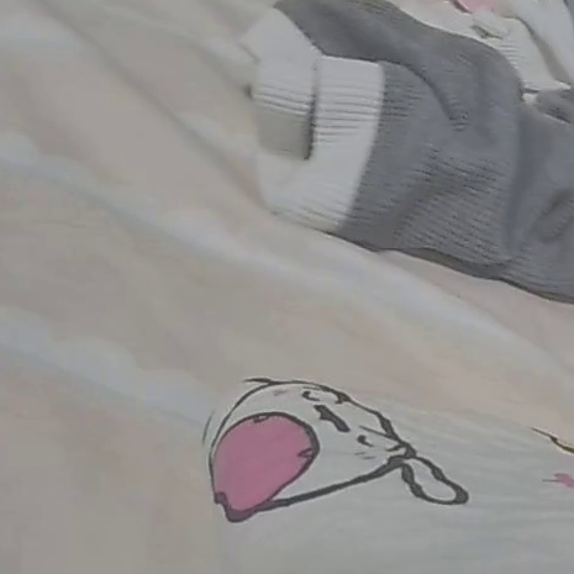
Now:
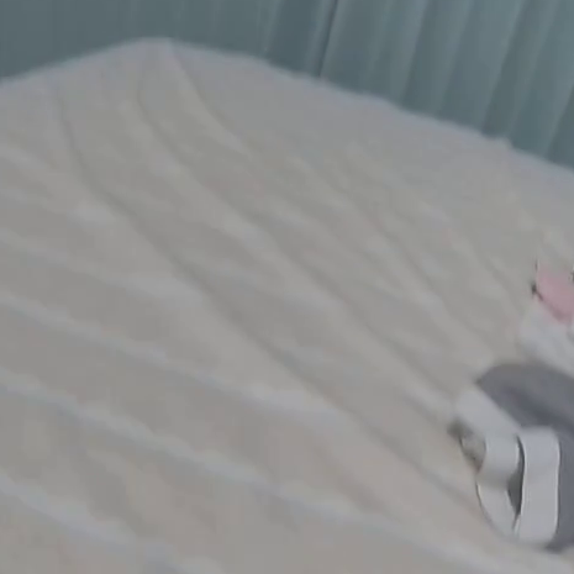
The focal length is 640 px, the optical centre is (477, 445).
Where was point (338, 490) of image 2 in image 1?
[22, 129]
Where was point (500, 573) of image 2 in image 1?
[245, 260]
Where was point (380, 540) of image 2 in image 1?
[52, 192]
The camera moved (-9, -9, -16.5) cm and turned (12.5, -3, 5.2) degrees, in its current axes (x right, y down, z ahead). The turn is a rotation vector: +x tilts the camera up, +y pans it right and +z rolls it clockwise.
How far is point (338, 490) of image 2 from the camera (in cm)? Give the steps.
In image 1: (22, 129)
Lens distortion: too large to triangulate
Depth ≈ 40.0 cm
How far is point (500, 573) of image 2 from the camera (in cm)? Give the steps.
In image 1: (245, 260)
Lens distortion: too large to triangulate
Depth ≈ 39.4 cm
